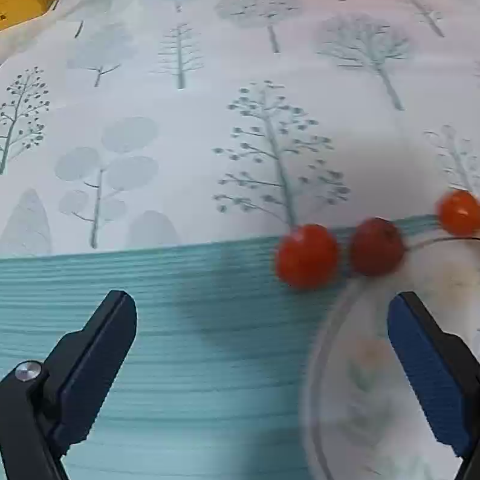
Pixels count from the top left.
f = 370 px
<question>Verify: width of the red tomato @ 308,256 > 1.6 cm?</question>
<answer>yes</answer>
<question>Along the viewing direction, how far away is the red tomato @ 308,256? Measure in cm. Tell me briefly.</question>
<answer>Maybe 18.6 cm.</answer>
